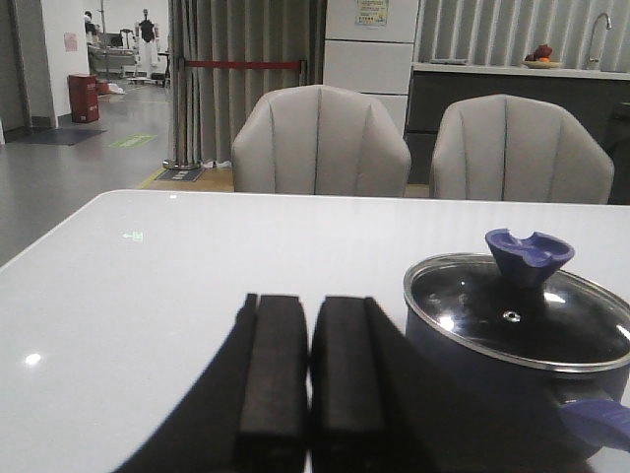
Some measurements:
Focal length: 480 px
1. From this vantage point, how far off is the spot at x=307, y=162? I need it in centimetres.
Roughly 135.7 cm
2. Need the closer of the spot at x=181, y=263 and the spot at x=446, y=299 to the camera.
The spot at x=446, y=299
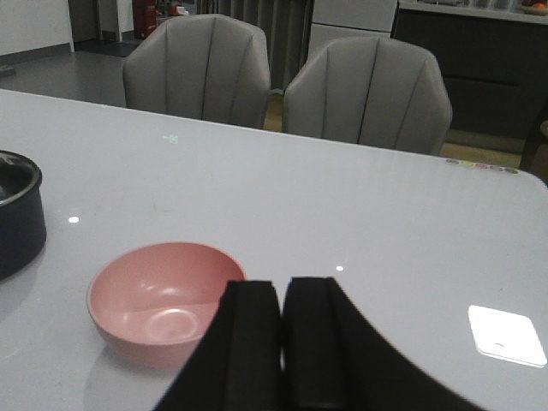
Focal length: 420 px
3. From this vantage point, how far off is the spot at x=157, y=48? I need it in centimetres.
Roughly 133.4 cm
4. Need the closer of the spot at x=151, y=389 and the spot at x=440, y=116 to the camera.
The spot at x=151, y=389
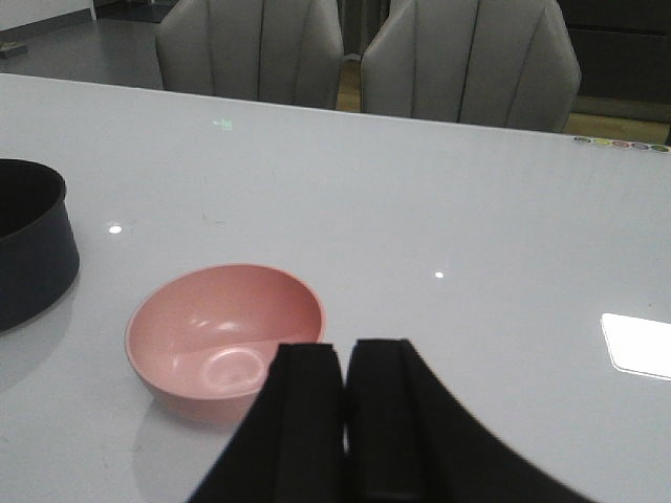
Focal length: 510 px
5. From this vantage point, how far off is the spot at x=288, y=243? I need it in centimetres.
Roughly 54.2 cm
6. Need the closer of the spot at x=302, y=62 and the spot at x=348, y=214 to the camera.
The spot at x=348, y=214
